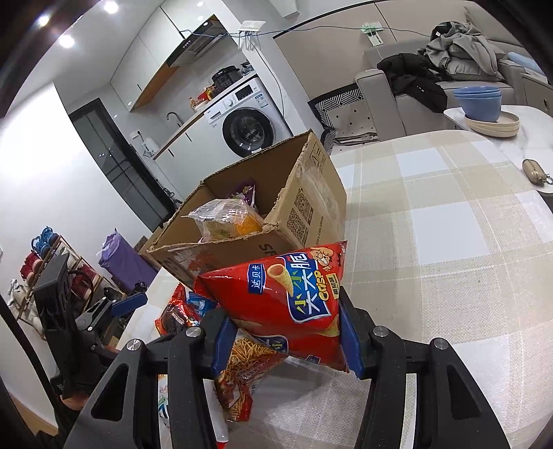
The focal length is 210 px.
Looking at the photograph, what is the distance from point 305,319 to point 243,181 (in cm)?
26.9

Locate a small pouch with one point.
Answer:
(534, 171)

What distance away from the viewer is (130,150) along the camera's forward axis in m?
2.120

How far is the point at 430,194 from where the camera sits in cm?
22.3

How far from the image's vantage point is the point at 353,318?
85mm

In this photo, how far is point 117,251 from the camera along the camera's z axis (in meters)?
1.208

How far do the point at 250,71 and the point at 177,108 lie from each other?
133.8cm

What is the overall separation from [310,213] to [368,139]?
180.9 cm

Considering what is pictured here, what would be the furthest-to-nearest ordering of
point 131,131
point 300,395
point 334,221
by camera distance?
point 131,131 → point 334,221 → point 300,395

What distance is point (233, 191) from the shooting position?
332 mm

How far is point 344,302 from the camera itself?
9.7 cm

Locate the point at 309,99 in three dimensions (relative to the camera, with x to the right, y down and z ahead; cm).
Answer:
(23.8, -147.4, 187.4)

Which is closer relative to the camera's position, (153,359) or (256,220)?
(153,359)

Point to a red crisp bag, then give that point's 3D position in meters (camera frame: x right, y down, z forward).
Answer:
(290, 297), at (0.002, 0.026, 0.093)

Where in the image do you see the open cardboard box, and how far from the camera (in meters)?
[304, 207], 0.165 meters

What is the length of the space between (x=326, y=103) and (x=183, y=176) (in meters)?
2.015

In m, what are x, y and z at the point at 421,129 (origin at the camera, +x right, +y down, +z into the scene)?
(0.939, -0.768, 1.114)

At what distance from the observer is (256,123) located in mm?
1765

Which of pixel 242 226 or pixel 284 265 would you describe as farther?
pixel 242 226

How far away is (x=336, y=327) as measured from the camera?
9.1cm
